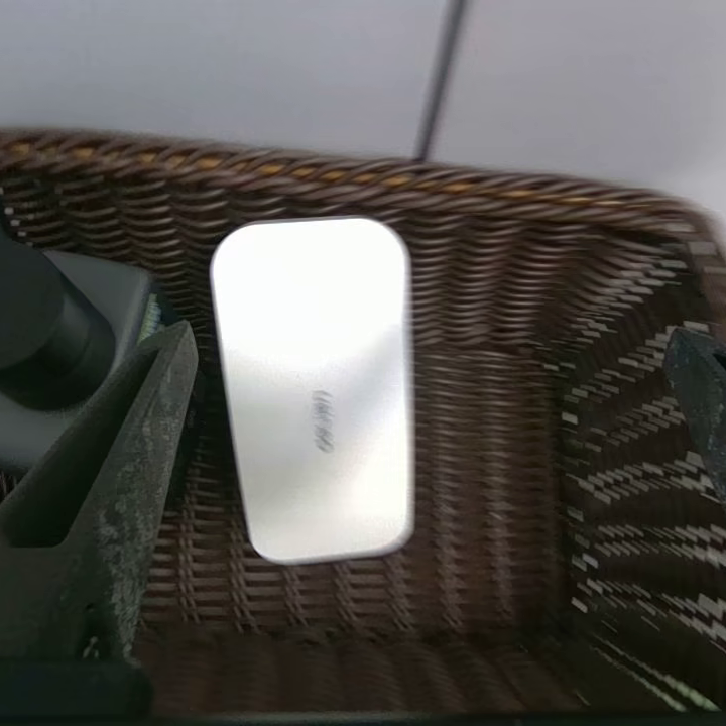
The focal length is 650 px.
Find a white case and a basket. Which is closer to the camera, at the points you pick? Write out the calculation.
White case: at (309, 273), depth ≈ 20.7 cm
Basket: at (560, 601), depth ≈ 27.6 cm
Compare the depths: 20.7 < 27.6
Closer to the camera: white case
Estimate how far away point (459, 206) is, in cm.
22.1
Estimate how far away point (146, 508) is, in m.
0.09
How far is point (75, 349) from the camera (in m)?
0.16
